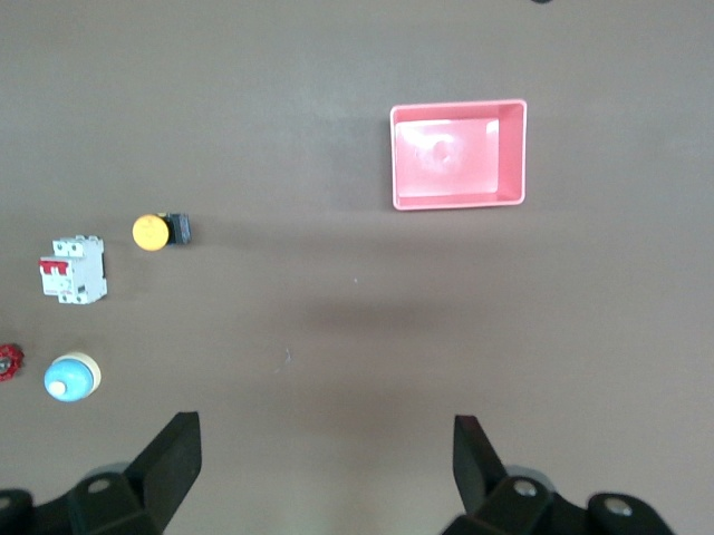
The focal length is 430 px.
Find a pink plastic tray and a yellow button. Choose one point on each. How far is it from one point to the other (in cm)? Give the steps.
Pink plastic tray: at (457, 151), depth ≈ 52.6 cm
Yellow button: at (150, 231), depth ≈ 47.7 cm
Offset across the image ≈ 36.7 cm
Depth offset = 52.6 − 47.7 = 4.9 cm
Distance = √(offset across the image² + depth offset²) = √(36.7² + 4.9²) = 37.0 cm
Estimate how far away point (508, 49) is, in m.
0.503
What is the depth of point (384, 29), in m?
0.500
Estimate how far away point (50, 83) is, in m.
0.516
